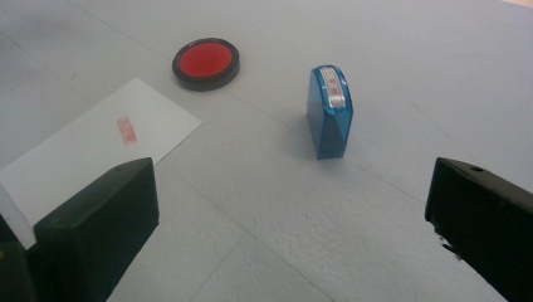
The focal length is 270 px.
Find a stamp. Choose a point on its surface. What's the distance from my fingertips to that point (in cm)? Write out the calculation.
Where the fingertips would meet: pixel (287, 166), depth ≈ 11.2 cm
Stamp: pixel (329, 112), depth ≈ 17.7 cm
Ahead = object depth - fingertip depth = 17.7 - 11.2 = 6.5 cm
Right of the fingertips ≈ 3.3 cm
Down from the fingertips ≈ -3.1 cm
Straight-line distance = √(ahead² + right² + down²) = √(6.5² + 3.3² + (-3.1)²) = 7.9 cm
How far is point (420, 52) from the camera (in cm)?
28.0
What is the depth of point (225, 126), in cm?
24.5
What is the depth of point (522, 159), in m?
0.206
